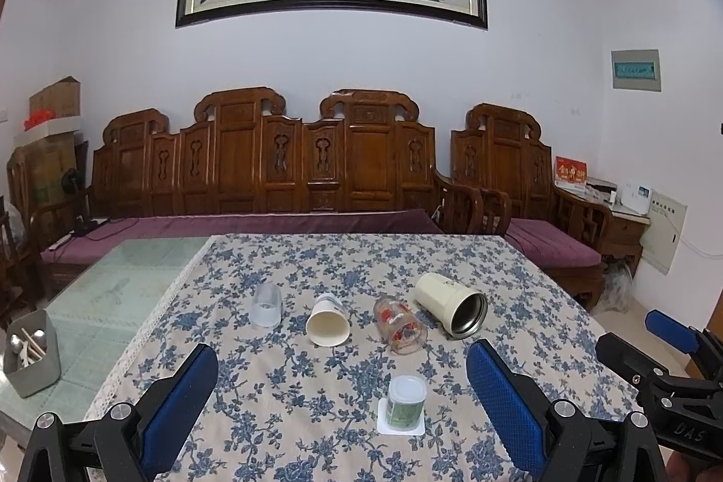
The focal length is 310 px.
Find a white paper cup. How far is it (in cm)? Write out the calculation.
Position in the image: (328, 323)
Edges: (307, 319), (348, 319)
Apparent span = 348 - 307 = 41 px
True span ≈ 6.6 cm
Depth = focal length × true span / apparent span = 310 × 6.6 / 41 = 49.9 cm
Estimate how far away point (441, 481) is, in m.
0.278
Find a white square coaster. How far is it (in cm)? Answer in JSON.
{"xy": [384, 427], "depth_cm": 35.9}
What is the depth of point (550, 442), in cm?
5.7
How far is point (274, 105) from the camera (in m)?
1.483
